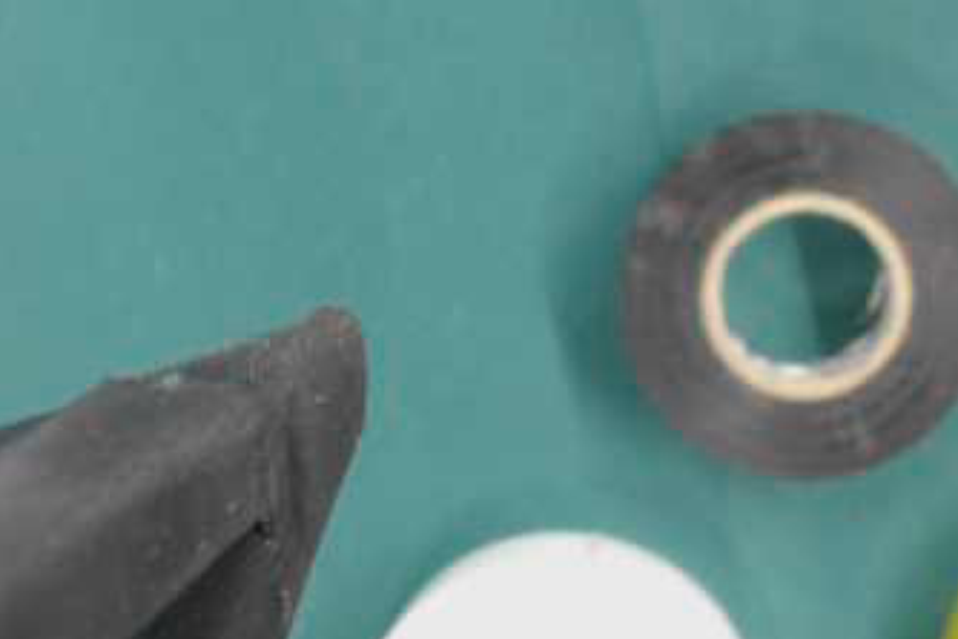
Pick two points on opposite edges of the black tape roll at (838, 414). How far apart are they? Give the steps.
Actual size ≈ 6.5 cm
Edges: (807, 113), (807, 474)
Size in the image = 474 - 113 = 361 px
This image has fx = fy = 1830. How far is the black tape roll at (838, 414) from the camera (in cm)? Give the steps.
Distance from the camera = focal length × actual size / size in the image = 1830 × 6.5 / 361 = 33.0 cm
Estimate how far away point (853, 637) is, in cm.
35.4
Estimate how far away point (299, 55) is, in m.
0.344
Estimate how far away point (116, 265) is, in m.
0.347
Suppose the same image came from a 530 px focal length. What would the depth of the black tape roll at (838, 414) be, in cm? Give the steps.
Distance from the camera = focal length × actual size / size in the image = 530 × 6.5 / 361 = 9.5 cm
